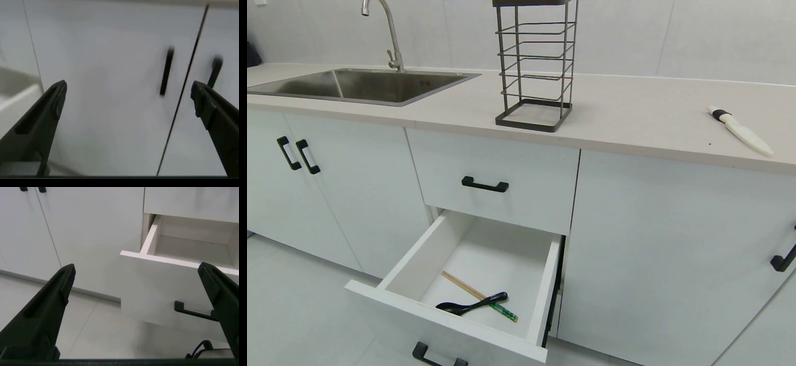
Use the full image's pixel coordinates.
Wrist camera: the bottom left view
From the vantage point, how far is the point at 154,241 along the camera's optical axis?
51.2 centimetres

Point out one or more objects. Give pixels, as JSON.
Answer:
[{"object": "open drawer", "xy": [192, 262]}]

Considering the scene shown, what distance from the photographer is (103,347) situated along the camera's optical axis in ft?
2.386

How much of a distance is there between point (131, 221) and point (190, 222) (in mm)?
275

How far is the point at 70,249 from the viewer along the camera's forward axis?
27.76 inches

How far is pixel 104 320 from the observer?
2.669ft

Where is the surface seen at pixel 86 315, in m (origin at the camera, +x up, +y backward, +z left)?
(-0.200, -0.839, 0.169)

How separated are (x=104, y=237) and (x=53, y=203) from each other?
0.716ft

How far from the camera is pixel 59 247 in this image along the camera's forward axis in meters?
0.718

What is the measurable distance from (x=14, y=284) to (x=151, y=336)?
864mm

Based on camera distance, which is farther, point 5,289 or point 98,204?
point 5,289

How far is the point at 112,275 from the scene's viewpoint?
2.346 feet

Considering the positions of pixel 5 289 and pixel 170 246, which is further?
pixel 5 289

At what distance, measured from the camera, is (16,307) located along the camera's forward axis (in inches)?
35.45

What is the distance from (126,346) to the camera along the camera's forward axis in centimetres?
72.5

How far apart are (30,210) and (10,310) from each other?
55.9cm

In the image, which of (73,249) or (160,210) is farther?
(73,249)

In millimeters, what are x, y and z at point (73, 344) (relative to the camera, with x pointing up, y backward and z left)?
(-311, -747, 210)
